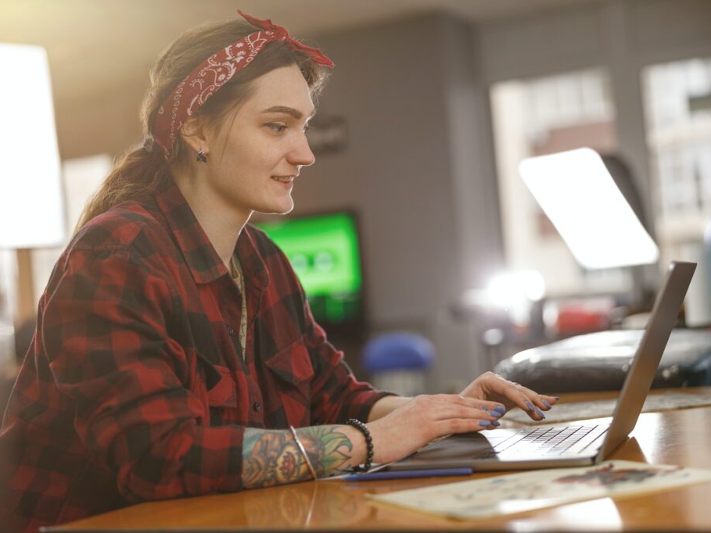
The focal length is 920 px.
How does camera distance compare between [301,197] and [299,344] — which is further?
[301,197]

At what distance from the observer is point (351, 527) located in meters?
0.74

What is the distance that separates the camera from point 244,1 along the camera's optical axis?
5.75 metres

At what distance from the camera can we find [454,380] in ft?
19.9

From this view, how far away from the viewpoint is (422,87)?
6217 mm

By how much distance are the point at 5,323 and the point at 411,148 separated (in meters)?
5.26

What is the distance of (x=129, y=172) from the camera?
144 cm

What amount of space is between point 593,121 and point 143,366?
13.8 meters

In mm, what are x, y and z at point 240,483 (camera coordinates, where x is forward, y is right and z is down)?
(1017, -128, 241)

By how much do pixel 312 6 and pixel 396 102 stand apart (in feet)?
2.87

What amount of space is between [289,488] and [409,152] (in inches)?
212

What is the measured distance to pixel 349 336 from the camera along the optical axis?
6.30m

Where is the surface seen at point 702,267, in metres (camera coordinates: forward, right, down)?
(2.82, 1.07, 0.00)

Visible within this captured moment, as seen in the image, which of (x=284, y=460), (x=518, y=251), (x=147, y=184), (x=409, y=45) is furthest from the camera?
(x=518, y=251)

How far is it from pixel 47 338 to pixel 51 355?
0.07 ft

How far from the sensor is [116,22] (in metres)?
5.94

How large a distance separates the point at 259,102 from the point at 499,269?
5.14m

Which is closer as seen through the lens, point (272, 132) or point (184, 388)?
point (184, 388)

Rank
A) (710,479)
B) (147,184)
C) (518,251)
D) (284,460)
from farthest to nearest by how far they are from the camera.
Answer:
1. (518,251)
2. (147,184)
3. (284,460)
4. (710,479)

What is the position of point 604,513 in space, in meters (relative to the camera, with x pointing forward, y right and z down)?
(0.72, 0.20, 0.19)

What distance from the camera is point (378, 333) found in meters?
6.37

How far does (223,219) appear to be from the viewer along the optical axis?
4.66ft

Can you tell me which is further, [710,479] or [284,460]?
[284,460]
